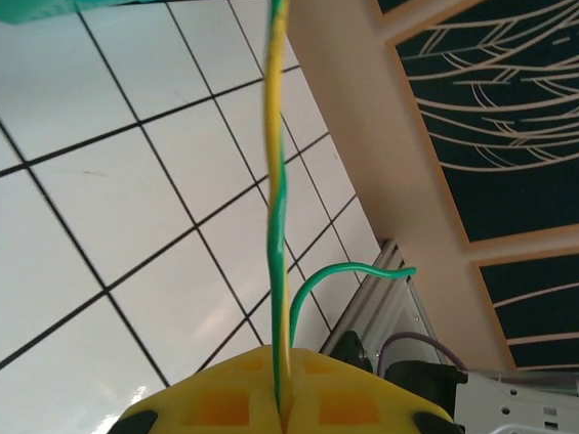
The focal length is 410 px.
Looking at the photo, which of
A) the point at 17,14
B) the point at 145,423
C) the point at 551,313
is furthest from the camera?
the point at 551,313

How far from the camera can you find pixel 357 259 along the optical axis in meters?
0.568

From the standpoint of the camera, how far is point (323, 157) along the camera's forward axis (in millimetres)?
557

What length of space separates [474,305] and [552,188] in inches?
8.89

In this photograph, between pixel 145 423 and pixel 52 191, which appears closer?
pixel 145 423

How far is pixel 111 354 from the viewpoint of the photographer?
0.914 feet

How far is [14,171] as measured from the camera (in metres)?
0.255

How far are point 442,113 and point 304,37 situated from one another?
227mm

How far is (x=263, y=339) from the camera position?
397 millimetres

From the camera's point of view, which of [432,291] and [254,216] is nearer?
[254,216]

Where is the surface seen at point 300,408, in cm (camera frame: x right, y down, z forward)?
(0.2, 3.1, 6.5)

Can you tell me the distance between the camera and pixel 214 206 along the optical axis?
15.10 inches

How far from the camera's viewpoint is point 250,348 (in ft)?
1.250

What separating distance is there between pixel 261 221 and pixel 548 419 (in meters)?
0.296

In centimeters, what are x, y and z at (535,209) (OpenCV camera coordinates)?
(33.3, -1.0, 55.4)

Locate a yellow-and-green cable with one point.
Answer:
(279, 177)

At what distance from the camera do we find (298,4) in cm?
58.2

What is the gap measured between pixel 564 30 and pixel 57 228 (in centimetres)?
54.5
